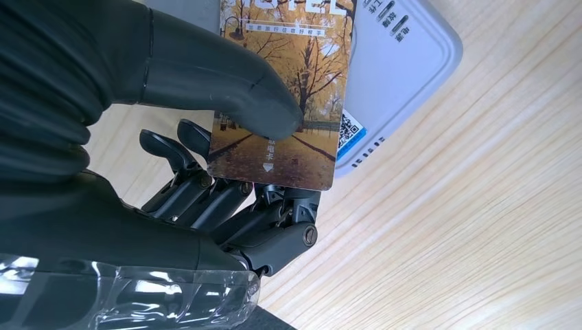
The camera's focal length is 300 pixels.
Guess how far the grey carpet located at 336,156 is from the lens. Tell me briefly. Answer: I can't see the grey carpet here.
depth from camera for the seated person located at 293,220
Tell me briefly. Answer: The camera can't see the seated person from here.
